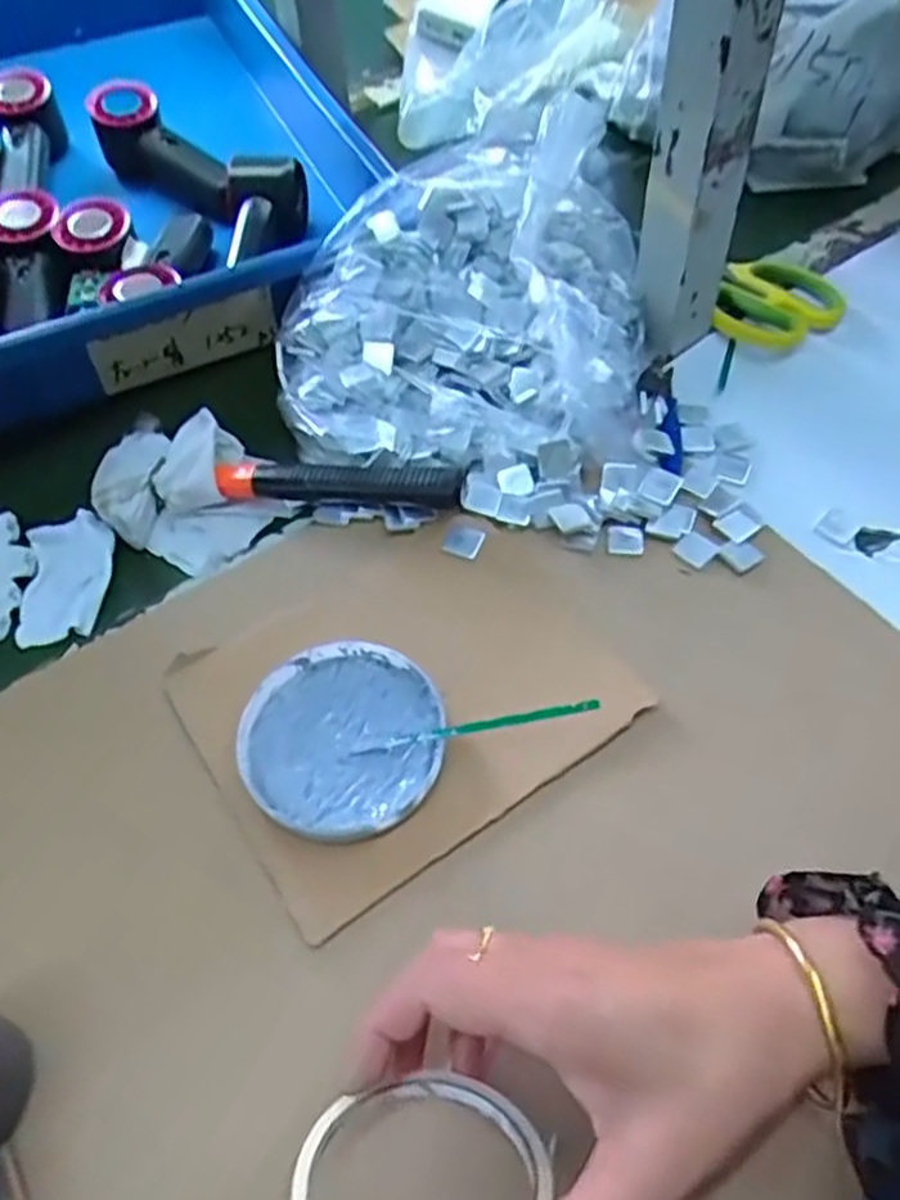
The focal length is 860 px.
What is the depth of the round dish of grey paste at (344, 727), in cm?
42.9
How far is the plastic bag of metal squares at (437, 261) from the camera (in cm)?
56.7
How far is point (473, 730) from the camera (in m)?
0.409
